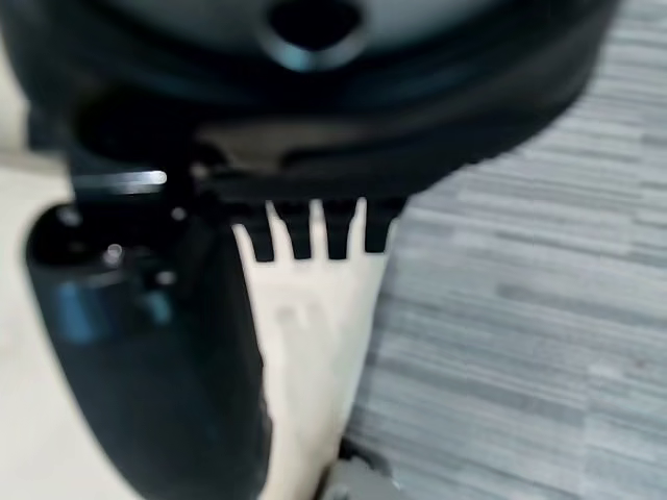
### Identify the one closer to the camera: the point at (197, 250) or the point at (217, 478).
the point at (197, 250)

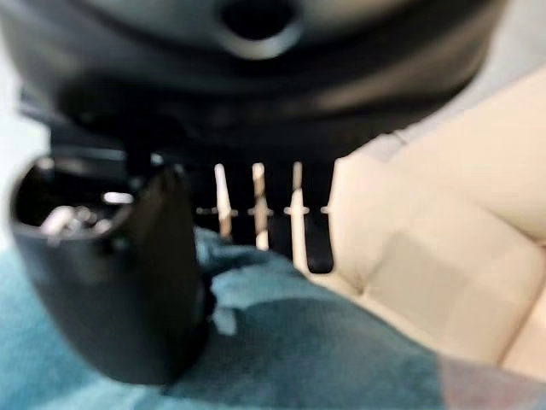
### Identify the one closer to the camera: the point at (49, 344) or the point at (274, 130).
the point at (274, 130)

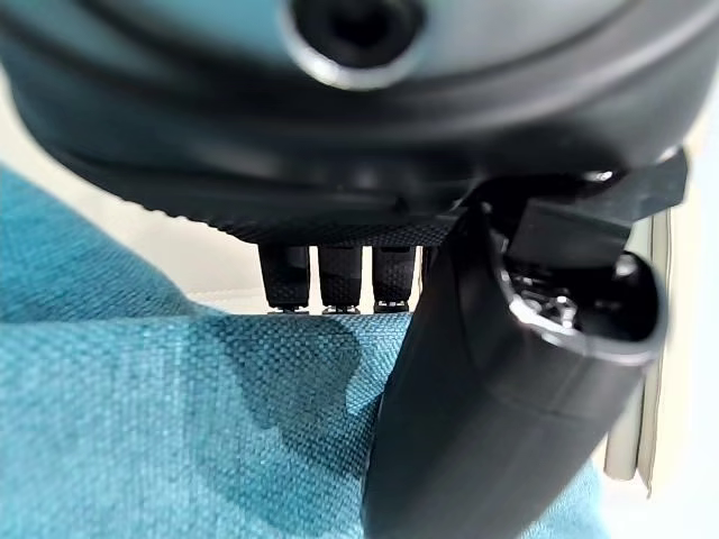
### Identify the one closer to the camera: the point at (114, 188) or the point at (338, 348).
the point at (114, 188)

